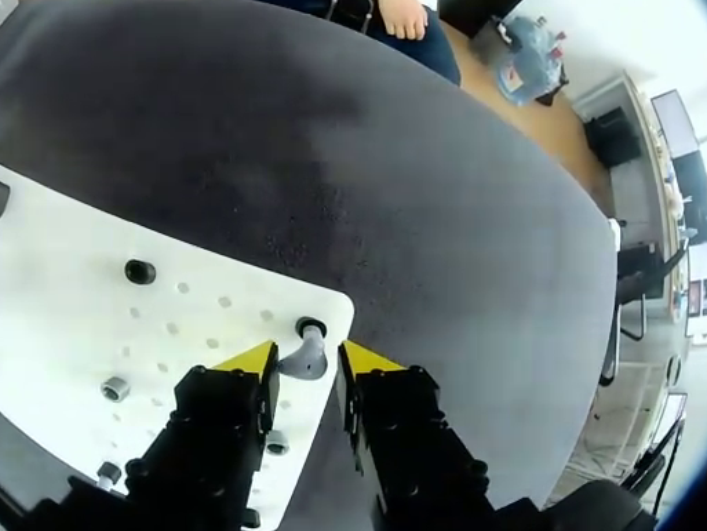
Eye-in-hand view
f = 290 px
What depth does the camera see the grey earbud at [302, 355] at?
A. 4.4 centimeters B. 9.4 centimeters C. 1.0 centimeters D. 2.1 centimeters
B. 9.4 centimeters

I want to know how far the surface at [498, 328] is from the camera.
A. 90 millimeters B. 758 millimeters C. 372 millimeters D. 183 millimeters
D. 183 millimeters

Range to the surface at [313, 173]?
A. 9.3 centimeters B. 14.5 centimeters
B. 14.5 centimeters

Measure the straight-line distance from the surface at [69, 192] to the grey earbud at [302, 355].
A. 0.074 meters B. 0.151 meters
B. 0.151 meters

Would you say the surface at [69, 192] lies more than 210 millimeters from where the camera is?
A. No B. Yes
A. No

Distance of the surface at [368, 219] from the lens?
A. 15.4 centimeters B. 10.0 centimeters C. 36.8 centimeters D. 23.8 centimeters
A. 15.4 centimeters

